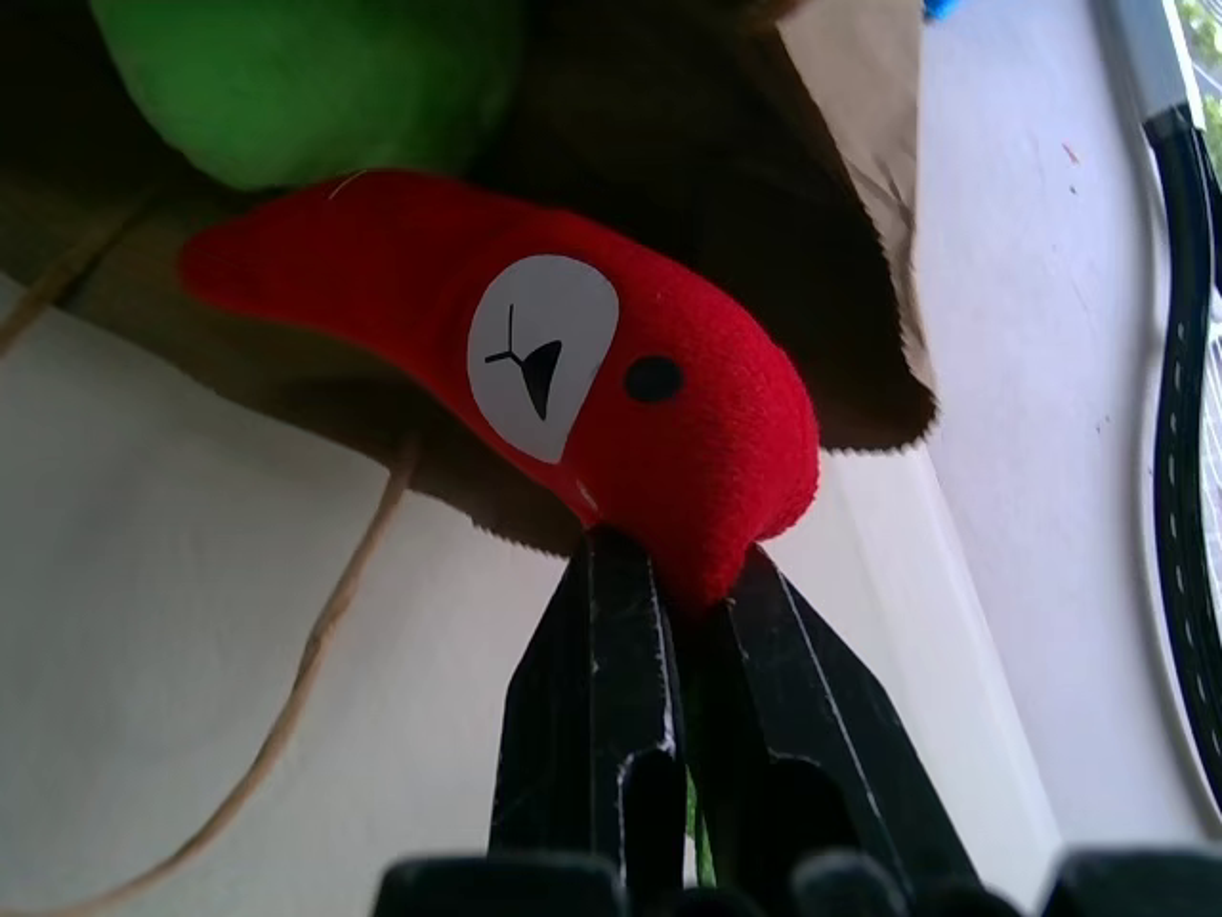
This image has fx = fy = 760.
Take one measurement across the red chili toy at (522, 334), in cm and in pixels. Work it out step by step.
Physical span ~ 3.3 cm
Opposite edges: (466, 423), (594, 223)
Apparent span = sqrt((594 - 466)**2 + (423 - 223)**2) = 237 px
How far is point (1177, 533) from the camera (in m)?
0.358
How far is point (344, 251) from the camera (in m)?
0.123
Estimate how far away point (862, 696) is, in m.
0.066
